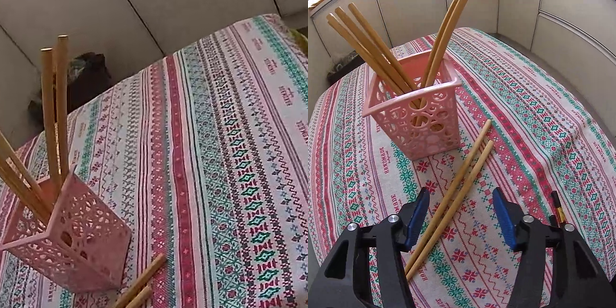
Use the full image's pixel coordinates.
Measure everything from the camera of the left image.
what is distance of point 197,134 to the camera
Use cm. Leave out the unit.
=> 40.1
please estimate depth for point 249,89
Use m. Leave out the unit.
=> 0.411
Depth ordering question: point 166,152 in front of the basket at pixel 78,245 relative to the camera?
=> No.
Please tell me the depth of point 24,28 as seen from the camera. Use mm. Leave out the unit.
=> 1061
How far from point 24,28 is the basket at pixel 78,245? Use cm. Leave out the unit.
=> 99.8
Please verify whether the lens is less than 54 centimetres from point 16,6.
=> No.
